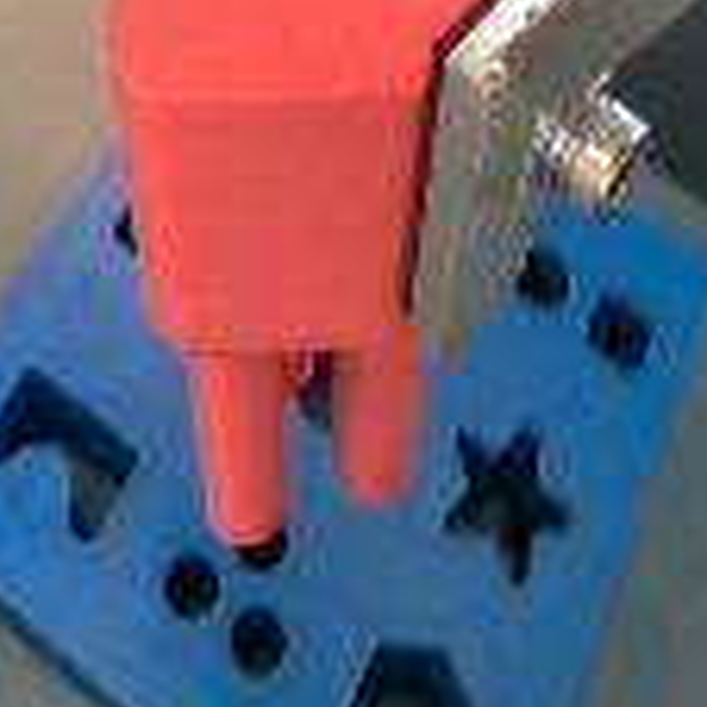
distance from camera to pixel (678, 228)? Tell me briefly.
The depth at pixel (678, 228) is 463 mm.

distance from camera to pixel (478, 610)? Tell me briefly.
The depth at pixel (478, 610) is 339 mm.

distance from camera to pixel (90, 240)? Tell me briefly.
The depth at pixel (90, 240) is 369 mm.

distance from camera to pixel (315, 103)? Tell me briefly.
The depth at pixel (315, 103) is 107 mm.

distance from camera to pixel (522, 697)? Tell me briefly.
The depth at pixel (522, 697) is 330 mm.

